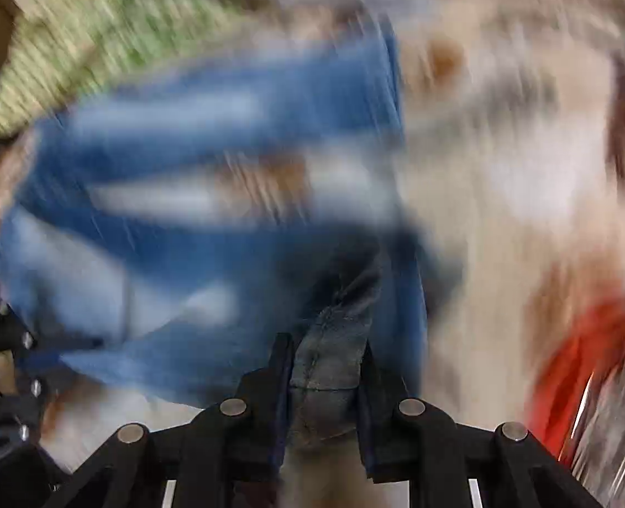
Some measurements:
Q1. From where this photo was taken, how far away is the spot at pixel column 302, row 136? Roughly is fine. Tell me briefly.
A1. It's about 27 cm away.

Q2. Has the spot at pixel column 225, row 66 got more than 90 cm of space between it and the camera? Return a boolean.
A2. False

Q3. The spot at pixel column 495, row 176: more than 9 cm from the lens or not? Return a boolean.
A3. True

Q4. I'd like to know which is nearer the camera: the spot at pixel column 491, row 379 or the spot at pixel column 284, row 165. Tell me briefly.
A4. The spot at pixel column 491, row 379, it seems.

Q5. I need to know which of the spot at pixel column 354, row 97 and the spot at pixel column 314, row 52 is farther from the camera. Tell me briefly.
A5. It's the spot at pixel column 314, row 52.

